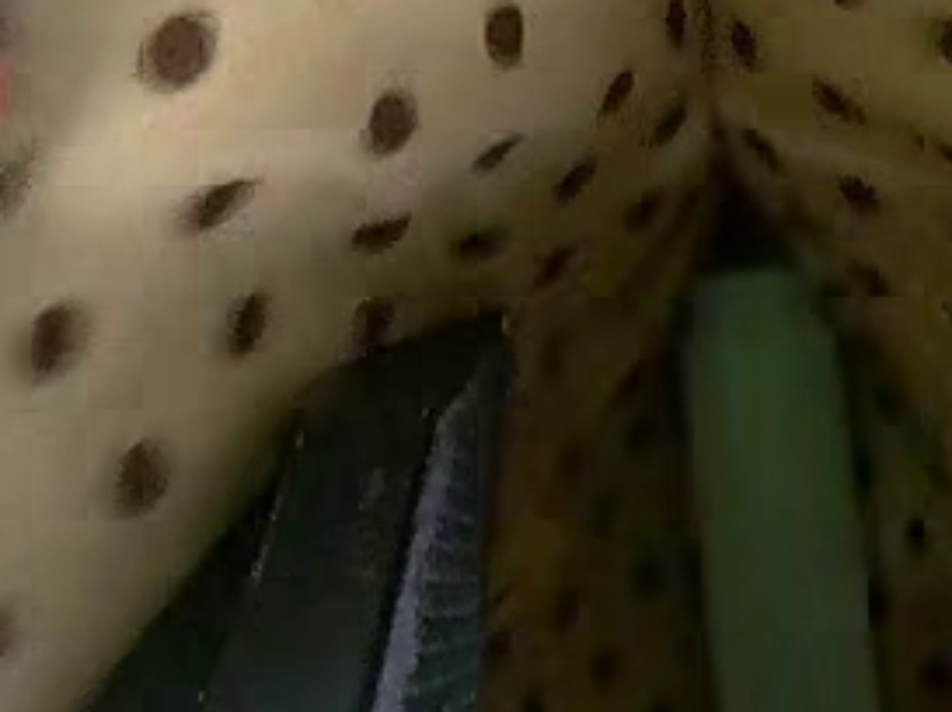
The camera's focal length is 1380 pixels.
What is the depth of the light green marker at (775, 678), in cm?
13.2
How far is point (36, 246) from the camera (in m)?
0.063
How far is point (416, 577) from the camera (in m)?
0.067
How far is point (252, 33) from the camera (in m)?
0.070
